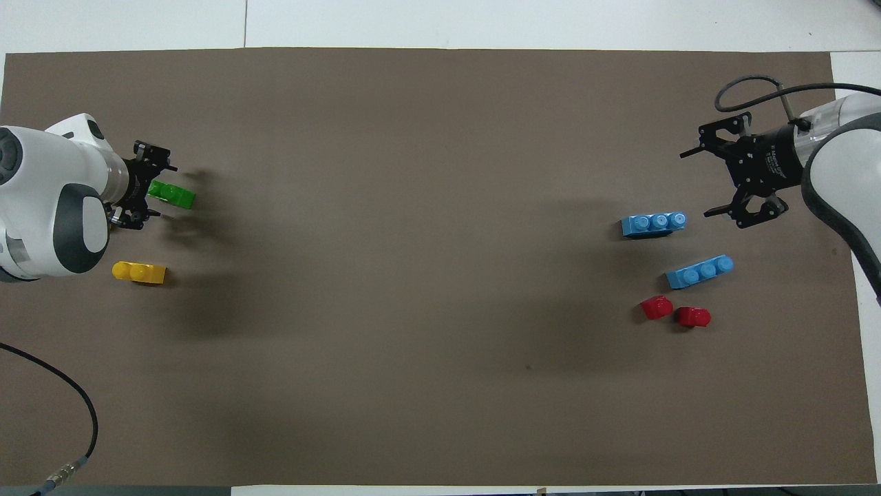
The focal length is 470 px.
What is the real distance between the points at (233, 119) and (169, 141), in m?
0.125
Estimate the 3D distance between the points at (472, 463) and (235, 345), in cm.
46.3
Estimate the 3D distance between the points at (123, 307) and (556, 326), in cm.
77.5
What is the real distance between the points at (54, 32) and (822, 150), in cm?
124.3
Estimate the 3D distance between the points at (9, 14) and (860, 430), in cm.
175.3
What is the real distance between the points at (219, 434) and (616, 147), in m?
0.875
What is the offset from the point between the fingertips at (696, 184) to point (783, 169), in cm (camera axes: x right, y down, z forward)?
2.2, 0.2, -14.8
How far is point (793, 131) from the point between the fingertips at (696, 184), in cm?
16.0
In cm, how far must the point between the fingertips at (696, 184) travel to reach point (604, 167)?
19.9
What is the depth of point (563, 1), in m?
0.915
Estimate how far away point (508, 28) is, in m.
0.910
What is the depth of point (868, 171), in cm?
37.7
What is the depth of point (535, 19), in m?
0.911
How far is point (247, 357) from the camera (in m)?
0.834
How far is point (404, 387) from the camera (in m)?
0.830
